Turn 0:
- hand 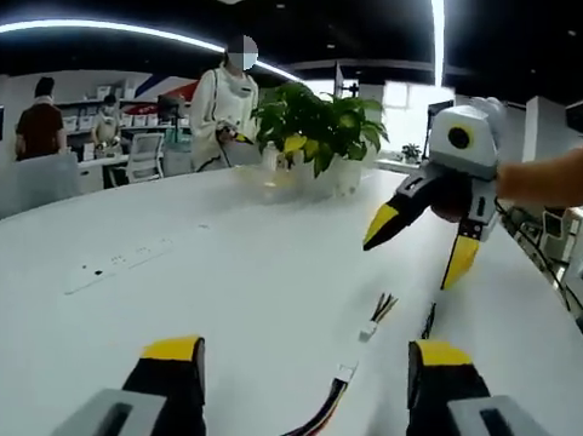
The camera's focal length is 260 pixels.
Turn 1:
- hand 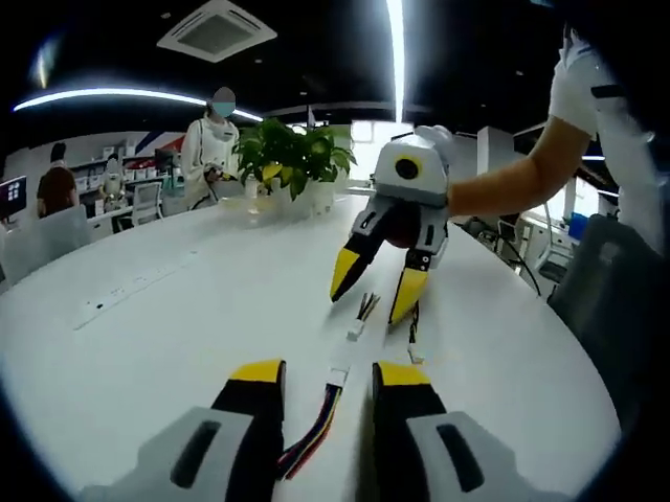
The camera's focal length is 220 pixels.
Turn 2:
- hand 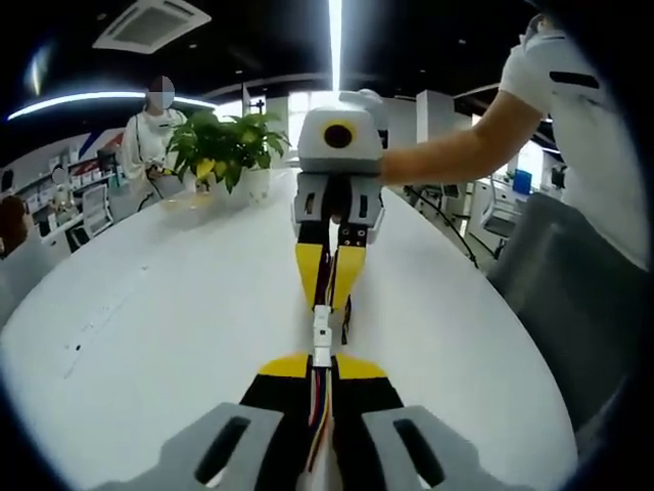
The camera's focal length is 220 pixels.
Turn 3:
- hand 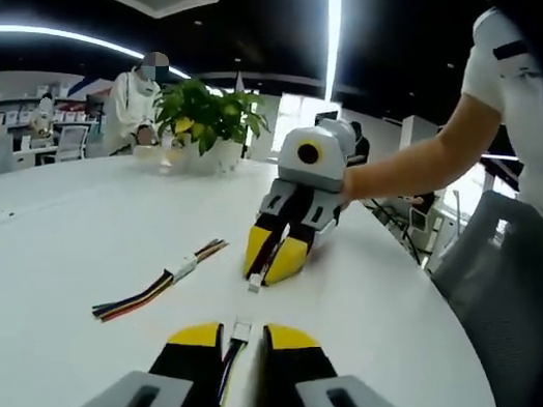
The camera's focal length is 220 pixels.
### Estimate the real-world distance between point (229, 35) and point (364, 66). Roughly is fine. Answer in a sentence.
Going straight from point (229, 35) to point (364, 66) covers 2.43 m.

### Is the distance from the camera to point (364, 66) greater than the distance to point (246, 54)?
No.

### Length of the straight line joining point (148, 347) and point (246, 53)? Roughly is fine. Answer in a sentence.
A straight line from point (148, 347) to point (246, 53) would be 4.86 m long.

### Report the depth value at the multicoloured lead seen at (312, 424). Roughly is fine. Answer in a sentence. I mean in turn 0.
Measured from the camera, the multicoloured lead seen at (312, 424) is 0.12 m away.

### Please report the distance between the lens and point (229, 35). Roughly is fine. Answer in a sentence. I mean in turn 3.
The camera sees point (229, 35) at a depth of 3.02 m.

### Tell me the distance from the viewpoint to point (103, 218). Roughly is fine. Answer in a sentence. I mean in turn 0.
From where the picture was taken, point (103, 218) is about 0.44 m away.

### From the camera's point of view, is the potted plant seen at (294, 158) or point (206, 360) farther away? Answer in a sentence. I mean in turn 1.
Checking point (206, 360) against the potted plant seen at (294, 158), the farther from the camera turns out to be the potted plant seen at (294, 158).

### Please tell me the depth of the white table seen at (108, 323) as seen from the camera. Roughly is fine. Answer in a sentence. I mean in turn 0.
The distance between the camera and the white table seen at (108, 323) comes out to 0.18 m.

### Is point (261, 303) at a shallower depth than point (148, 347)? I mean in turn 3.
No.

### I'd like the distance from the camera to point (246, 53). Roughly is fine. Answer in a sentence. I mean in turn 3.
The distance between the camera and point (246, 53) comes out to 3.73 m.

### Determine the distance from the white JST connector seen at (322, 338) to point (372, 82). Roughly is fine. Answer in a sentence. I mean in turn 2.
The real-world distance between the white JST connector seen at (322, 338) and point (372, 82) is approximately 5.52 m.

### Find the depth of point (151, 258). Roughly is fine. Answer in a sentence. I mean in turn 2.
Judging by eye, point (151, 258) is 0.34 m from the camera.

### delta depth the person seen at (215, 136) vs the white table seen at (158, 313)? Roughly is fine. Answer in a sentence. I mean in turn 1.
The front-to-back separation from the white table seen at (158, 313) back to the person seen at (215, 136) is 0.97 m.

